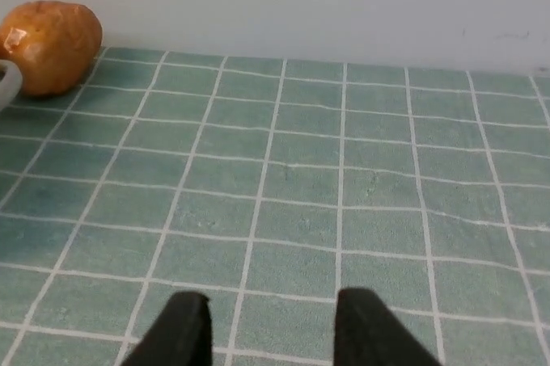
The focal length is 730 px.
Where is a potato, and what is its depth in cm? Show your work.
Location: (45, 38)
Edge pixels: (17, 7), (80, 79)
Span in the image = sqrt((80 - 17)**2 + (79 - 7)**2) = 96 px
True span ~ 6.0 cm
Distance from the camera = focal length * true span / span in the image = 730 * 6.0 / 96 = 45.6 cm
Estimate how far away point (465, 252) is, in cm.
36.6
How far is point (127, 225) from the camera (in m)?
0.378
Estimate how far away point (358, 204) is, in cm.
39.9
